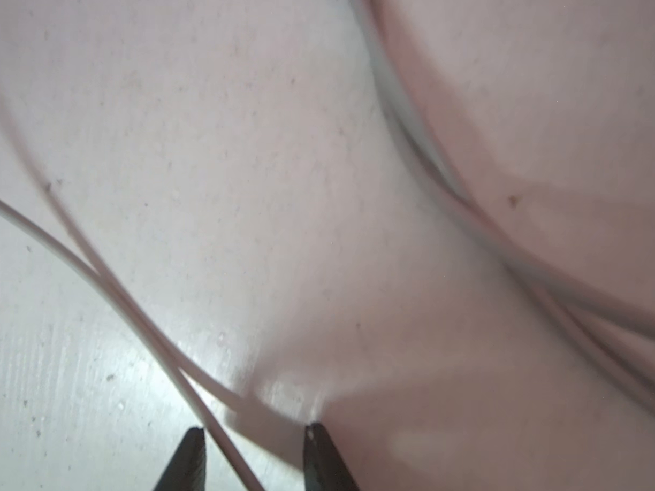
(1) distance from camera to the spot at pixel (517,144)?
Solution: 9 cm.
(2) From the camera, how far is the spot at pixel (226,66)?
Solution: 9 cm.
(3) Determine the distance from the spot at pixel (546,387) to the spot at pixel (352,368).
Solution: 4 cm.
